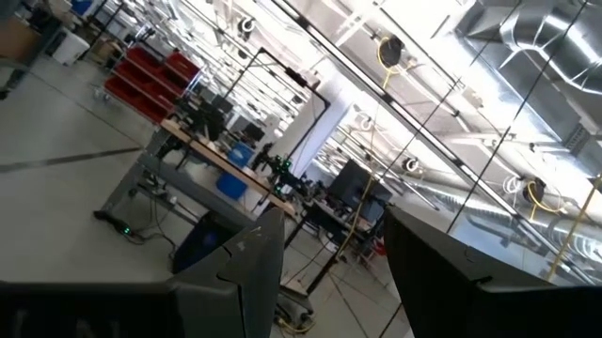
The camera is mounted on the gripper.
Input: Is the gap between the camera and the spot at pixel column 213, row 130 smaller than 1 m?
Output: nope
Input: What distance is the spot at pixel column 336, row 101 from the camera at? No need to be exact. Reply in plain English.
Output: Maybe 3.2 m.
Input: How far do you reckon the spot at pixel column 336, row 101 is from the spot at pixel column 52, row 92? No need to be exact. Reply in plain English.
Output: The distance is about 3.6 m.
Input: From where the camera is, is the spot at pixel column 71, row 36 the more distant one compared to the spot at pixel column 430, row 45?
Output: yep
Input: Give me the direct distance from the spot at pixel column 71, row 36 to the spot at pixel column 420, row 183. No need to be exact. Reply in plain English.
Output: ~5.9 m
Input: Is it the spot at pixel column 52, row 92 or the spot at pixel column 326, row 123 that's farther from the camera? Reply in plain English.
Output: That would be the spot at pixel column 52, row 92.
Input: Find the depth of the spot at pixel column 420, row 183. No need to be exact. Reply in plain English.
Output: 4.8 m.
